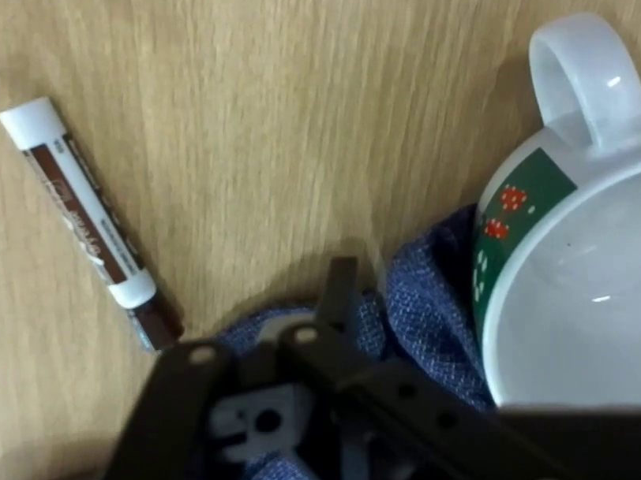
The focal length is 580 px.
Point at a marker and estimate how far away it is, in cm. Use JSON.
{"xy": [31, 121], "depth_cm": 21.2}
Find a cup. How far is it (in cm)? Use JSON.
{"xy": [610, 180], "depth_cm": 14.5}
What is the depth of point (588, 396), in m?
0.210
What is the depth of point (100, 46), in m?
0.215
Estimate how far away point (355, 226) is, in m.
0.243
